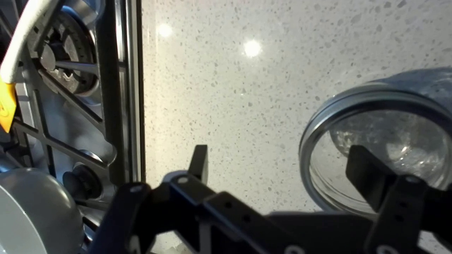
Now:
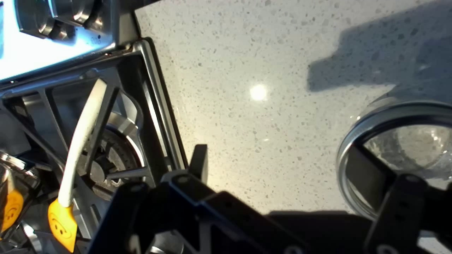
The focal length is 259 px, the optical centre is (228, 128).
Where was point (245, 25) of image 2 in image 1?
out of view
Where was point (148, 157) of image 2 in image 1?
[100, 54]
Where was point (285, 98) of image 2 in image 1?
[256, 37]
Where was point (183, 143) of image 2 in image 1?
[143, 54]
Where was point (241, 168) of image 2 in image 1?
[192, 98]
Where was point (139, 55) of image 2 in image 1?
out of view
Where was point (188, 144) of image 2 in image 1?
[148, 57]
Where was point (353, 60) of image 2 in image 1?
[334, 16]
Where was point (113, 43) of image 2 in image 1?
out of view
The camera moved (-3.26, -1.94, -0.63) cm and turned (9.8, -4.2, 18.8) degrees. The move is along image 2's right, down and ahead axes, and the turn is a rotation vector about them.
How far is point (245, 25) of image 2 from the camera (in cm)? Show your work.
In image 1: out of view, so can't triangulate
Depth by eye ≈ 23.2 cm
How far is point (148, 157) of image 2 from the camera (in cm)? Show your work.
In image 1: (100, 54)
Lens distortion: small
With the camera's turn undone = (100, 54) rotated by (-9.8, 4.2, -18.8) degrees = (116, 140)
Parallax in x = 116 − 148 = -32 px
Pixels from centre = 116 − 228 = -112 px
Depth = (focal length × move right − pixels from centre × move ahead) ÷ parallax = (259 × (-3.26) − (-112) × (-0.63)) ÷ (-32) = (-844.34 − 70.56) ÷ (-32) = -914.9 ÷ (-32) = 28.6 cm
